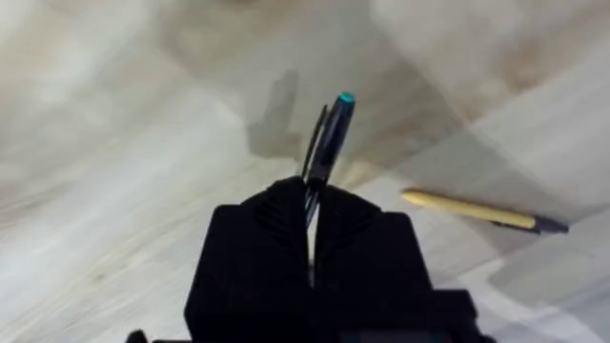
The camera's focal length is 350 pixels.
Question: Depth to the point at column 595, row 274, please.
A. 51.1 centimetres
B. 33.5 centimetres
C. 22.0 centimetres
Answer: B

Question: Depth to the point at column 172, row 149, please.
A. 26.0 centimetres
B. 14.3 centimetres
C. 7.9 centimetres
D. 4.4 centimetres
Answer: A

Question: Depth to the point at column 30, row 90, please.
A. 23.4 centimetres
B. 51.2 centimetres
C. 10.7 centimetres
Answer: A

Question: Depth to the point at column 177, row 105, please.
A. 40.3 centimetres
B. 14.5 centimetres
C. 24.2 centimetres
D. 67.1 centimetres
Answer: C

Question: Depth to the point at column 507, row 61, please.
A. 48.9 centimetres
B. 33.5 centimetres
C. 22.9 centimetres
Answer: C

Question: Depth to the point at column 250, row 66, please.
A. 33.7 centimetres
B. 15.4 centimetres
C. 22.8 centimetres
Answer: C

